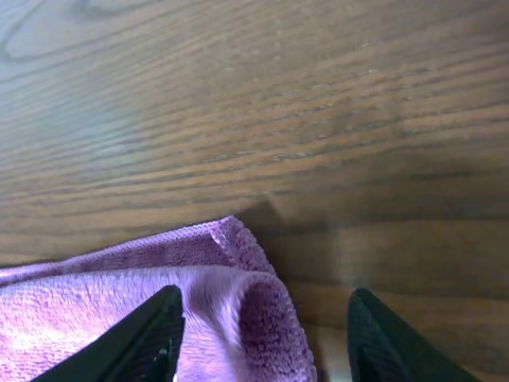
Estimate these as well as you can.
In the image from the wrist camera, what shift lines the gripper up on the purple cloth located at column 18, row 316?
Shift it 4.3 inches left and 1.7 inches down.
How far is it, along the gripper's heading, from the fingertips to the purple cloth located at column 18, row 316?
1.7 inches ahead.
